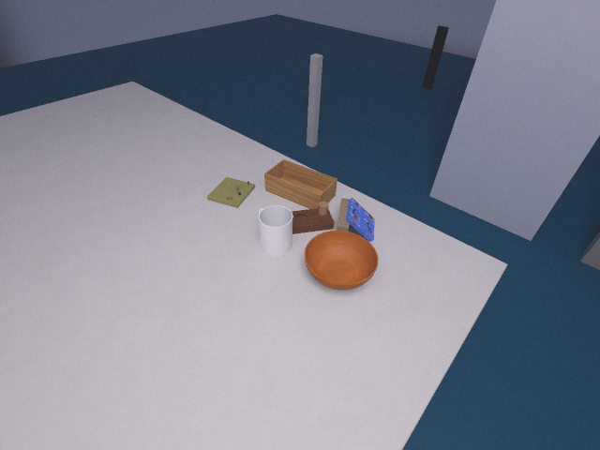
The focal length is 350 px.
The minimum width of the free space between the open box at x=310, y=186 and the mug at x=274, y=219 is 138mm.
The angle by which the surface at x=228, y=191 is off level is 0 degrees.
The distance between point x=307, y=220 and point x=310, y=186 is 198mm.
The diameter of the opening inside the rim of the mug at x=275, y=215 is 80mm.
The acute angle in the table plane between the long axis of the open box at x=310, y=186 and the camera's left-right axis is 32 degrees.
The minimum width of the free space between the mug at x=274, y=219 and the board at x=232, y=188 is 123mm.
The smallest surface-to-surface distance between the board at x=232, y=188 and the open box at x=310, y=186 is 36mm.
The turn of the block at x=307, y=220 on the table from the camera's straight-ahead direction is 76 degrees.
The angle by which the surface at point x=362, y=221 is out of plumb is 49 degrees.
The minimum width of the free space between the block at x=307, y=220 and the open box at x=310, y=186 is 9mm.
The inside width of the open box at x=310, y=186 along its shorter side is 94mm.
